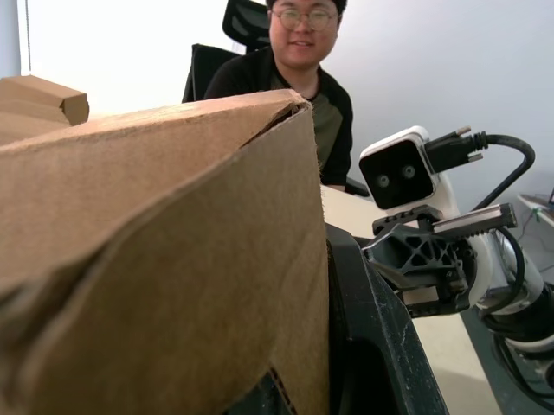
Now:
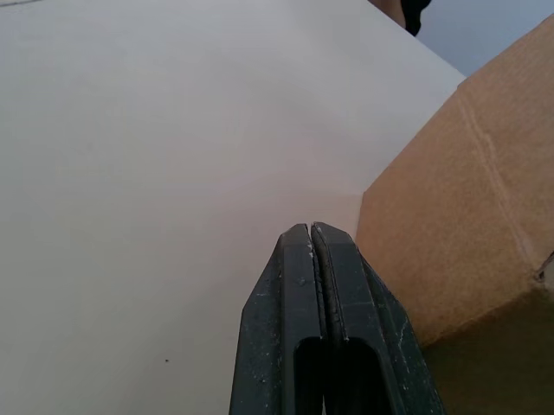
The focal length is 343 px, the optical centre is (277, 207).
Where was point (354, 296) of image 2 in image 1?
on the gripper
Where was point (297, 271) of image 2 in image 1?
on the gripper
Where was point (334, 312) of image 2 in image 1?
on the gripper
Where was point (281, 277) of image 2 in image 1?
on the gripper
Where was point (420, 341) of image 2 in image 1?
on the gripper
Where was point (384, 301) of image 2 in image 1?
on the gripper
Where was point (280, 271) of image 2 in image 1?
on the gripper
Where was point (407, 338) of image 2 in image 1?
on the gripper
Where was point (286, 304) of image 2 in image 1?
on the gripper
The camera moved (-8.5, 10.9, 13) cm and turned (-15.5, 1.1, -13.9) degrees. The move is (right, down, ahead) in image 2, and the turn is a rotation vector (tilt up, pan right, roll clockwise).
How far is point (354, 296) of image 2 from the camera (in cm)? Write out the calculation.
In image 1: it moves with the camera, so can't triangulate
Estimated depth ~ 6.3 cm
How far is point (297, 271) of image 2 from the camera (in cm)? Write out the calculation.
In image 1: it moves with the camera, so can't triangulate
Estimated depth ~ 6.8 cm
